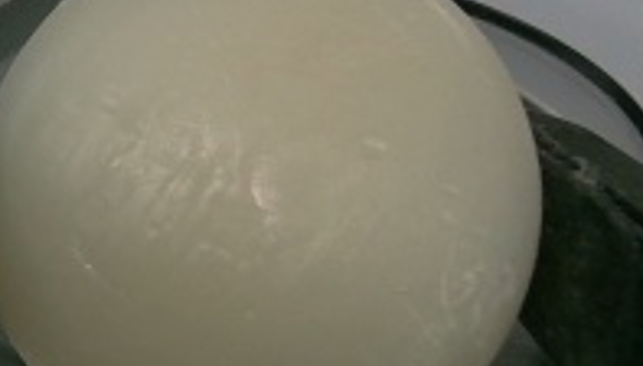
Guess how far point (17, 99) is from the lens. Around 0.08 meters
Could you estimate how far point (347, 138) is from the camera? Around 0.08 meters
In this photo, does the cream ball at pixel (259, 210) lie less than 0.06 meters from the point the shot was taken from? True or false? False
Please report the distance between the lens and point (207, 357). Around 0.07 meters
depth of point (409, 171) Around 0.08 meters
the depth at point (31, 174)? Around 0.07 meters
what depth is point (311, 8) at Around 0.08 meters
